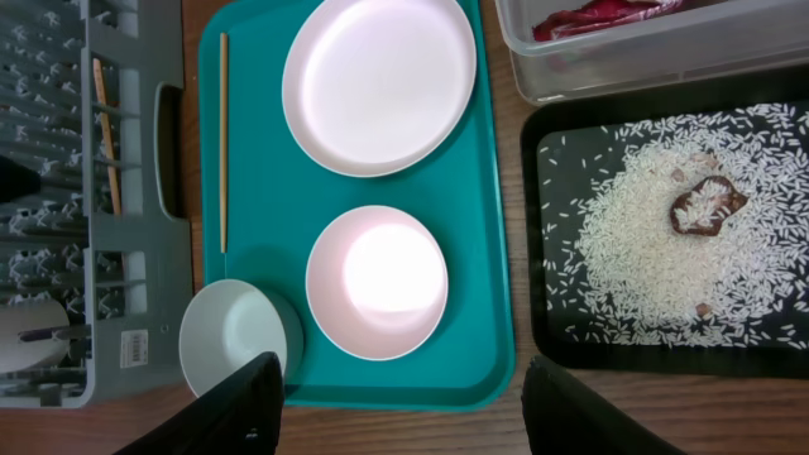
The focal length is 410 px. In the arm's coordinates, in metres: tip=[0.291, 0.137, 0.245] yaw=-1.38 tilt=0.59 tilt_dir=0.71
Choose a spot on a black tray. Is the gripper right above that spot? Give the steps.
Black tray: at (544, 190)
Going straight down, the gripper lands at: (499, 290)
Gap right in the picture ≈ 0.035 m
Gap up in the picture ≈ 0.080 m
Picture right, in the arm's axes = (cos(yaw), sin(yaw)) = (cos(-1.38), sin(-1.38)) = (0.190, -0.982)
Picture up, in the arm's axes = (-sin(yaw), cos(yaw)) = (0.982, 0.190)
Move = gap right * picture right + gap up * picture up = 0.035 * (0.190, -0.982) + 0.080 * (0.982, 0.190) = (0.085, -0.019) m
Goal = tip + move = (0.291, 0.137) + (0.085, -0.019) = (0.376, 0.118) m
Length of the move = sqrt(0.085^2 + (-0.019)^2) = 0.087 m
Lined up (within 0.02 m)? 0.087 >= 0.02, so no
